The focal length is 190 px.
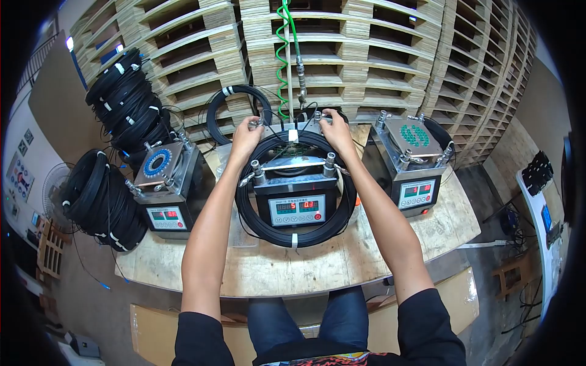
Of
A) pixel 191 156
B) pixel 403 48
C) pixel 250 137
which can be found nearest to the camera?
pixel 250 137

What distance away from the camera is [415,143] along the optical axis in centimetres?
45.9

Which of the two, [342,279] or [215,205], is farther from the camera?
[342,279]

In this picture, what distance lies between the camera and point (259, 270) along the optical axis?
547 mm

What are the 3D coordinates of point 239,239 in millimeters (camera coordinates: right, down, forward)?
(-172, 205, 602)

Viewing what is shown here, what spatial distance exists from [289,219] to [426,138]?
0.501 metres

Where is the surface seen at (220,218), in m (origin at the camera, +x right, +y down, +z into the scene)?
(-0.127, 0.071, 0.321)

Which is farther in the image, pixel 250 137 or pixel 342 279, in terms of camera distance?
pixel 342 279

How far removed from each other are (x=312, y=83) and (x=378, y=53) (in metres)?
0.529

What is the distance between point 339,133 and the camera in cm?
41.0

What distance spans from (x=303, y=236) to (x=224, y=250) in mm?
252

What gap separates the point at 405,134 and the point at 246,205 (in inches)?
19.81

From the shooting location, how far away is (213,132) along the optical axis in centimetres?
84.0

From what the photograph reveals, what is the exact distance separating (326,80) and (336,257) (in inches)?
31.27

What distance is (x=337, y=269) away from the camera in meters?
0.534

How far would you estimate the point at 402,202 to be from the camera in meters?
0.510

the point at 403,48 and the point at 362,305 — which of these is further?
the point at 403,48

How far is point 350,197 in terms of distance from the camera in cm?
46.0

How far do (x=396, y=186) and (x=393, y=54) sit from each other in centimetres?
100.4

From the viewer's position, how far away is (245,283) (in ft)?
1.714

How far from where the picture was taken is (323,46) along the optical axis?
36.48 inches

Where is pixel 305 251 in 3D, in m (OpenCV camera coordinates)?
(0.050, 0.234, 0.577)

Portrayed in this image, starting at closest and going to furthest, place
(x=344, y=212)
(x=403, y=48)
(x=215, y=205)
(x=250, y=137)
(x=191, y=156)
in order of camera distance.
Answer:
(x=215, y=205) → (x=250, y=137) → (x=344, y=212) → (x=191, y=156) → (x=403, y=48)
